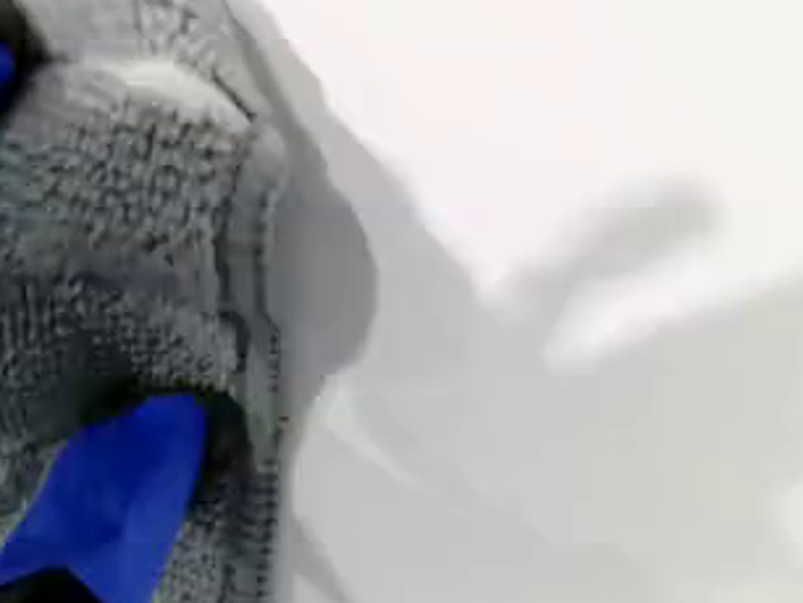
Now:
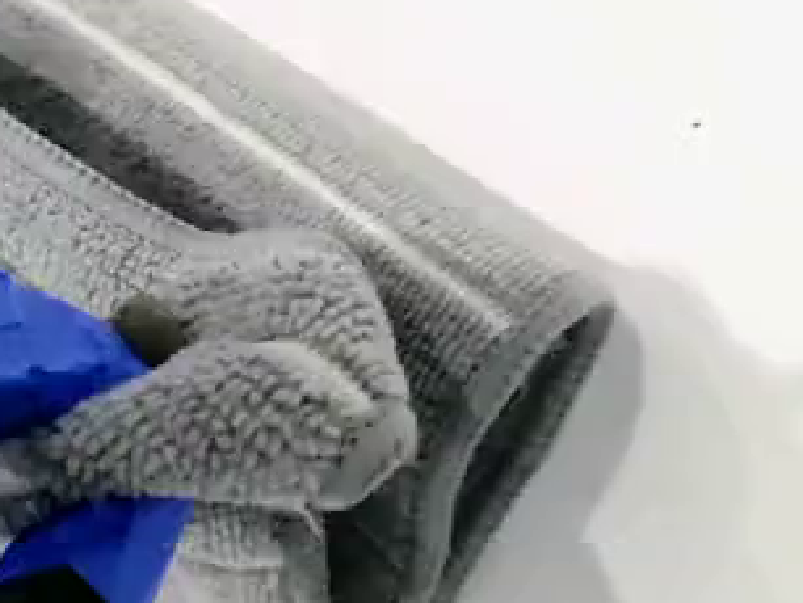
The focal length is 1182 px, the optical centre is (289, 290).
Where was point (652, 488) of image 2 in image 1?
out of view
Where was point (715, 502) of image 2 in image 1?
out of view
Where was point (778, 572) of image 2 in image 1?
out of view
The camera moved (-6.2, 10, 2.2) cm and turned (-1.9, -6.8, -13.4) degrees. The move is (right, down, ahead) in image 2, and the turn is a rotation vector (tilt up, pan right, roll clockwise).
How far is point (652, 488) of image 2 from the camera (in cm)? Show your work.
Match in image 1: out of view, so can't triangulate
Depth ≈ 17.1 cm
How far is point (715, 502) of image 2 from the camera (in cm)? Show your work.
Match in image 1: out of view, so can't triangulate
Depth ≈ 16.7 cm
